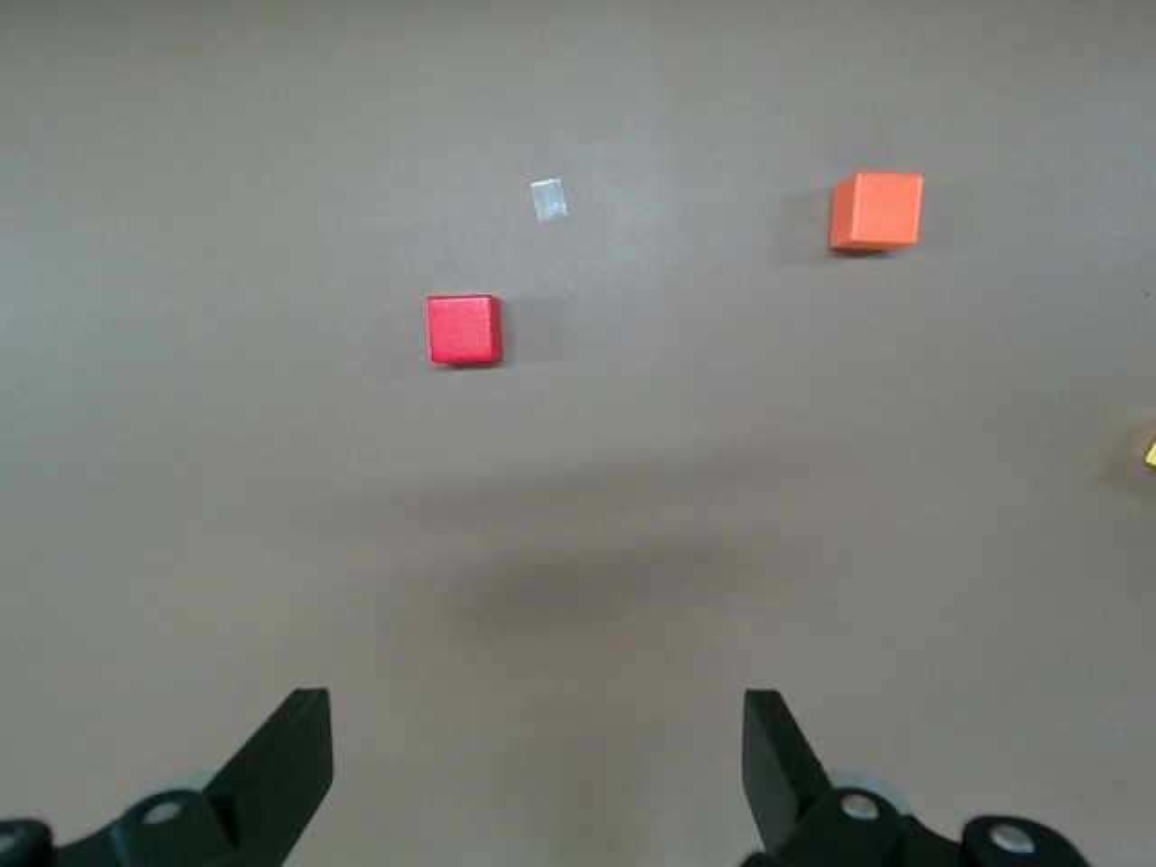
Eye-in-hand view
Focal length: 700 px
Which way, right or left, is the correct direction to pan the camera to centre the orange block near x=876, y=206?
right
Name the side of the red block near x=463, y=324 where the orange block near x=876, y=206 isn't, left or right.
left
